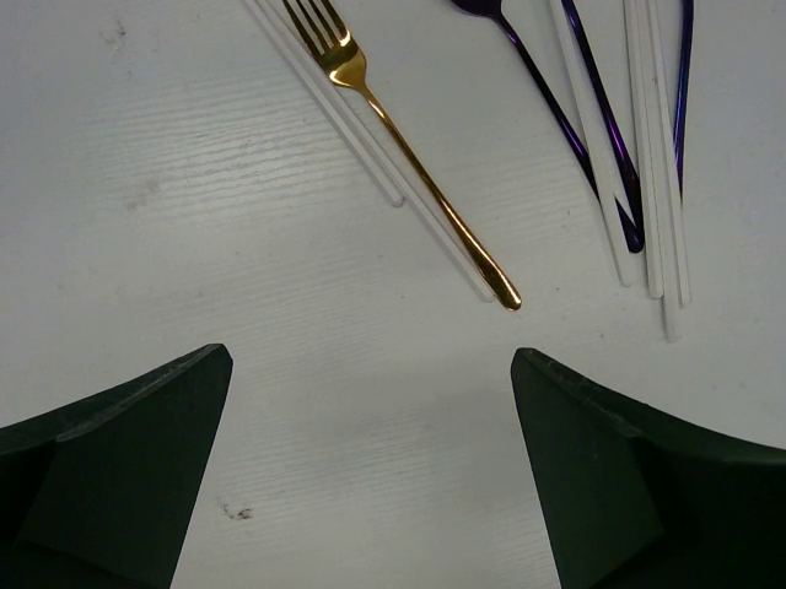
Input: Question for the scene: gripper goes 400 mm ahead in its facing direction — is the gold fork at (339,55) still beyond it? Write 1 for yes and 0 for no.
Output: 0
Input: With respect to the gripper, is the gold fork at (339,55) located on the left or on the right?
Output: Left
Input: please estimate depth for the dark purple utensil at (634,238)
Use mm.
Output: Around 273 mm
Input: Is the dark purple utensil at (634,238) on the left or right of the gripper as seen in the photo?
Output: Right
